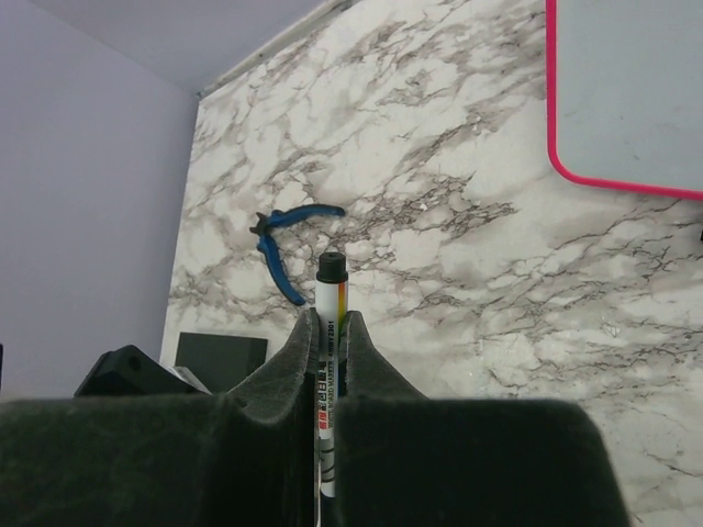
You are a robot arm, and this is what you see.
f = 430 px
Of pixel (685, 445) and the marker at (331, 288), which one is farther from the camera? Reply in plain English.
Pixel (685, 445) is more distant.
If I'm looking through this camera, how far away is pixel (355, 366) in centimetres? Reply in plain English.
9.5 cm.
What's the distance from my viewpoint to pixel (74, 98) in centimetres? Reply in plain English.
65.0 cm, roughly.
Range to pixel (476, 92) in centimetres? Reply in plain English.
Approximately 40.7 cm.
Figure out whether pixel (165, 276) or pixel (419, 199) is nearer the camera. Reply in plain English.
Pixel (419, 199) is nearer.
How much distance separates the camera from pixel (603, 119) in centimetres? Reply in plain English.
Roughly 27.1 cm.
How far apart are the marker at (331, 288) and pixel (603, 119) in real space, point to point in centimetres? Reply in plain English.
Approximately 23.7 cm.
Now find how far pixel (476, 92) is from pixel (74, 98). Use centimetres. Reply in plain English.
Around 60.3 cm.
